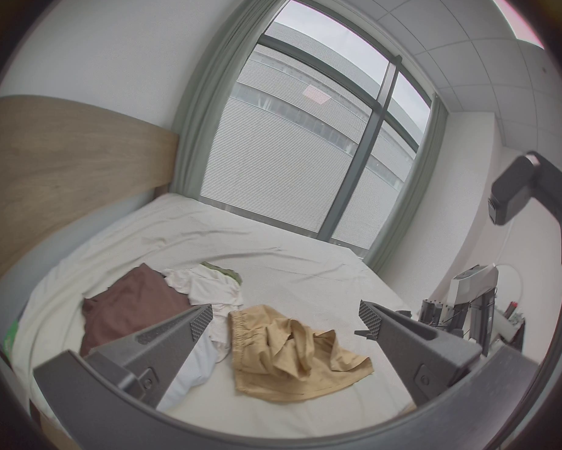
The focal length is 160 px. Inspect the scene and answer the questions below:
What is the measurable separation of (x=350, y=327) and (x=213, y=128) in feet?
4.902

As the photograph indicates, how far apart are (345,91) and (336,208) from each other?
1.248 m

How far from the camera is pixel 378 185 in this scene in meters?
1.619

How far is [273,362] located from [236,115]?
155.3 centimetres

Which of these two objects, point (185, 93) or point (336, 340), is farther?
point (185, 93)

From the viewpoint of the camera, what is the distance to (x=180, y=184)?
1.123 m

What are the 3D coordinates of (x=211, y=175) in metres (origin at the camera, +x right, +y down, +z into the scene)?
(-0.596, -0.428, 1.267)

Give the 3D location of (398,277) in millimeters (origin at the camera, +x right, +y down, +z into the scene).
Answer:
(1514, 668, 1682)

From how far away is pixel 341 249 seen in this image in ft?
5.183

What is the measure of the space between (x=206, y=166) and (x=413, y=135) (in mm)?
2452

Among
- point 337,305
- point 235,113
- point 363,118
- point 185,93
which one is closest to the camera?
point 337,305

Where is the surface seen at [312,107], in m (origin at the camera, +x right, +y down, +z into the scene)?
(0.288, -1.094, 1.254)

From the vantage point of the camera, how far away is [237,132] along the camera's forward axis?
120.0 centimetres

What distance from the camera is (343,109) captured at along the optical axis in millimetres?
1316

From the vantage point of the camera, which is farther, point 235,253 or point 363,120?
point 363,120

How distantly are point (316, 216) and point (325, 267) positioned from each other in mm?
750

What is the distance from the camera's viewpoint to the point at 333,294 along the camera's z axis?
777mm

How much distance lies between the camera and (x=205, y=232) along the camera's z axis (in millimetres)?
827

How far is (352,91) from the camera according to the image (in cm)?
124.3

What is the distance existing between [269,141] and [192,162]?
66.6cm

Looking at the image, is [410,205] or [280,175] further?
[410,205]

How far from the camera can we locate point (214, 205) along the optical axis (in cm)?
135.8

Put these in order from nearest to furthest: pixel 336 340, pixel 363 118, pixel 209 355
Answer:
pixel 209 355
pixel 336 340
pixel 363 118
